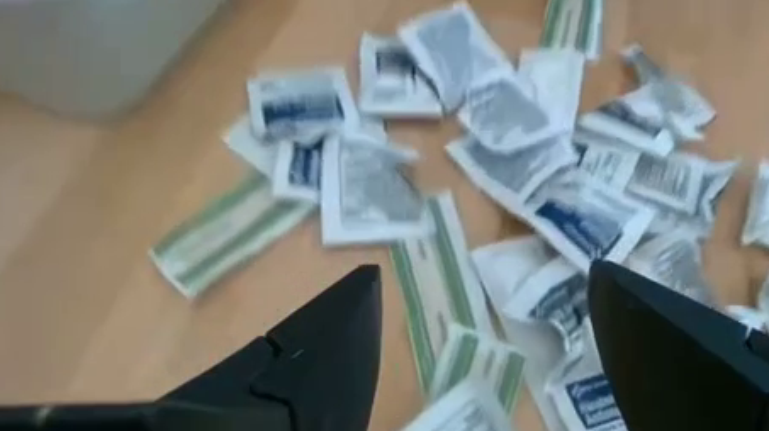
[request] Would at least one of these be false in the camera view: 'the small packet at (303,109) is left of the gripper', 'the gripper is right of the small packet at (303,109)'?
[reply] No.
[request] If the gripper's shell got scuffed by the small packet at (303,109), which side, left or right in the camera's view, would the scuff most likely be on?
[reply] Left.
